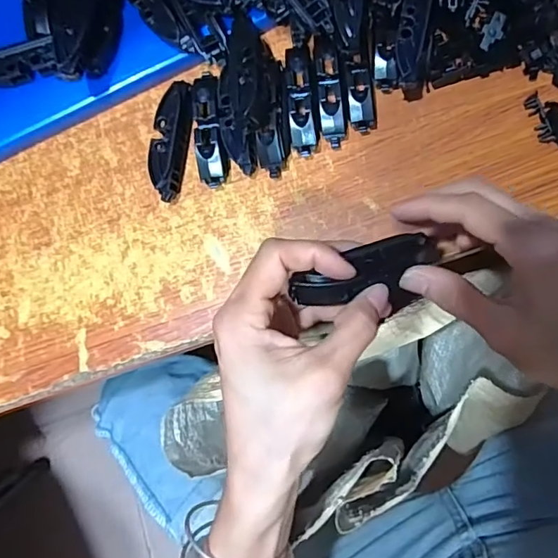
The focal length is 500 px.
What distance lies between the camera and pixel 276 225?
335 mm

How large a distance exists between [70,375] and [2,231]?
10.8cm

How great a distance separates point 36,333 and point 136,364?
6.8cm

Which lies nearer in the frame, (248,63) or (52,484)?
(248,63)

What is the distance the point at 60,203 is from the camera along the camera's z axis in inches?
14.20

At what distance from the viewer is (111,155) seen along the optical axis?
0.359 m

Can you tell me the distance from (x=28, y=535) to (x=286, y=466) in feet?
2.727

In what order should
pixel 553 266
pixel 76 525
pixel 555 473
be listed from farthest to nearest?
1. pixel 76 525
2. pixel 555 473
3. pixel 553 266

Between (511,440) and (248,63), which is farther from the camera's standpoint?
(511,440)

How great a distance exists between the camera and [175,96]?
0.339 metres

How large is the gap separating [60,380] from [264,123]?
20.7 centimetres

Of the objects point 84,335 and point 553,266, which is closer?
point 553,266

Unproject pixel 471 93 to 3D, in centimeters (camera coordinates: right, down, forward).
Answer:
(13.3, -12.8, 31.8)

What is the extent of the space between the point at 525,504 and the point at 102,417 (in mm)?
401

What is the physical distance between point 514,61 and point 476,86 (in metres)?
0.035

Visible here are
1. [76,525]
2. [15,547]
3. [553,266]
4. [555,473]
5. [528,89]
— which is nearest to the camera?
[553,266]

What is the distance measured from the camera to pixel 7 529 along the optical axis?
0.847 metres

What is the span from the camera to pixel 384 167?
32.6 cm

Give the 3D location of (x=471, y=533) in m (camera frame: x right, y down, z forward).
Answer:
(0.148, 0.191, 0.379)

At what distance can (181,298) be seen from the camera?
1.114ft

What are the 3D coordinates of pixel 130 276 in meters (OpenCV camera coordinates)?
(-0.093, -0.004, 0.346)

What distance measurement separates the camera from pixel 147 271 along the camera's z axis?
1.132 ft

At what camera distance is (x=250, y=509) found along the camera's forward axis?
0.236 metres
